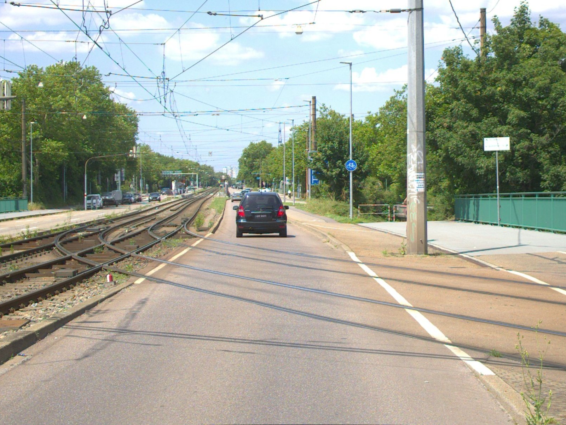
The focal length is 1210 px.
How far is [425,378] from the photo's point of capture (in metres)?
10.1

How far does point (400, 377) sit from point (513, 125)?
156 feet

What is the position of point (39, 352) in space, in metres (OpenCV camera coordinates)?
(-2.30, 1.32, 11.52)

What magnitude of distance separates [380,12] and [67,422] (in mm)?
21338

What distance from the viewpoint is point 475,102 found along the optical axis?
5480 centimetres

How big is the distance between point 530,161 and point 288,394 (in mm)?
46127

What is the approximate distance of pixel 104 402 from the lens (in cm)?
886

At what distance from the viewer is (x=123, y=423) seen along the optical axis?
26.2 ft

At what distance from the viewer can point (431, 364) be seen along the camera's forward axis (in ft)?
35.5

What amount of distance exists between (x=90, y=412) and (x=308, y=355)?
341cm

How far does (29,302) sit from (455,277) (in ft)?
24.1

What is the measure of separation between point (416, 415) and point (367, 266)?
52.1 ft

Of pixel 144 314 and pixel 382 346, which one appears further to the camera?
pixel 144 314

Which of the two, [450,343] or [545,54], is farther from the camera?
[545,54]

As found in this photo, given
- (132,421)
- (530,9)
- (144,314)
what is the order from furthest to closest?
1. (530,9)
2. (144,314)
3. (132,421)

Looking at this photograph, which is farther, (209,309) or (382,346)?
(209,309)

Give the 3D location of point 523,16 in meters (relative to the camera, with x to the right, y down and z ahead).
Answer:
(11.95, -9.66, 60.19)

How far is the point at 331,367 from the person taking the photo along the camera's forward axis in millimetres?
10749

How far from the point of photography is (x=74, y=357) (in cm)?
1139

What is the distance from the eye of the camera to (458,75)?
183 ft

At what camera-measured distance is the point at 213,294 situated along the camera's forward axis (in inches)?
713

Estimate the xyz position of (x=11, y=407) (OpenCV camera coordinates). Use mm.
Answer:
(-1905, 1358, 8522)

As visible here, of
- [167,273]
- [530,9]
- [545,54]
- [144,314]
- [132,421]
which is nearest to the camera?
[132,421]
